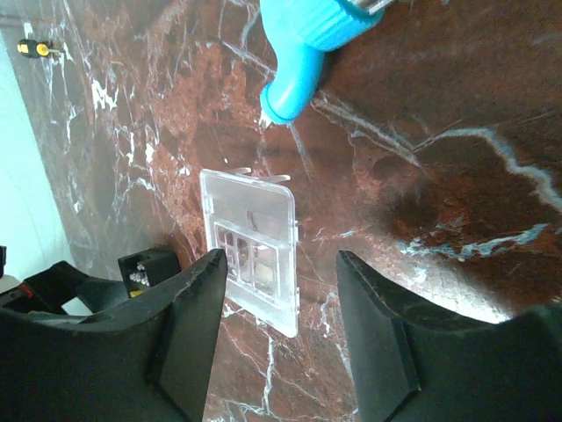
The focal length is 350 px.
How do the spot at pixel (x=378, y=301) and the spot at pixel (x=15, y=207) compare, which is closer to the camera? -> The spot at pixel (x=378, y=301)
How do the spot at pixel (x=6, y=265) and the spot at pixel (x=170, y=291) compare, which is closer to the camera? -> The spot at pixel (x=170, y=291)
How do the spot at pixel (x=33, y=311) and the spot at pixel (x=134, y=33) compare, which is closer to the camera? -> The spot at pixel (x=134, y=33)
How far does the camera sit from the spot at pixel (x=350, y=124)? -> 15.2 centimeters
